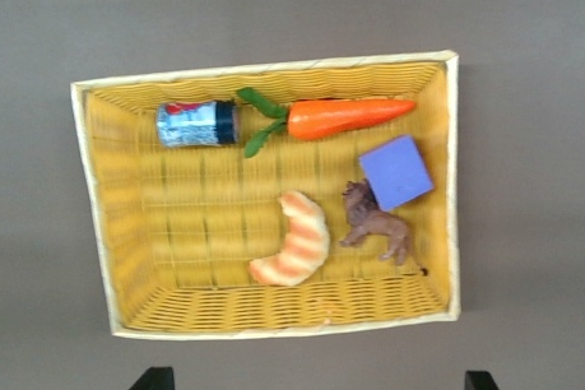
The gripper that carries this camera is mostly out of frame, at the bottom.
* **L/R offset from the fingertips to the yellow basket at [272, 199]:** Left: 8.5 cm
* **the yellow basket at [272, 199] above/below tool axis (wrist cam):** Up: 1.4 cm
